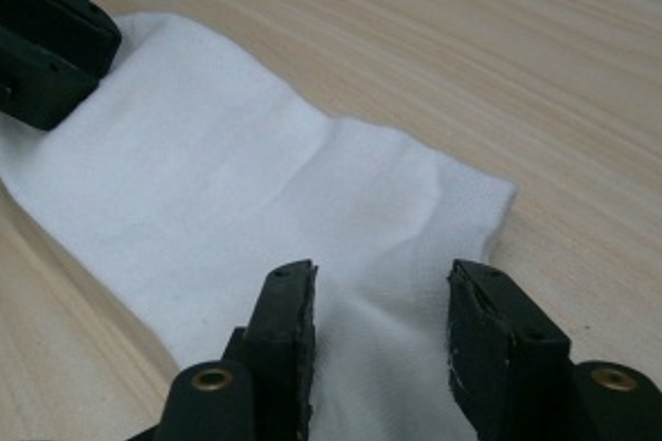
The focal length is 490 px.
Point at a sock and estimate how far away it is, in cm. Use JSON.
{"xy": [201, 169], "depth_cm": 14.2}
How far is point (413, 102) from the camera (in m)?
0.160
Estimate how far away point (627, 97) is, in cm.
15.3
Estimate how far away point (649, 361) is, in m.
0.113
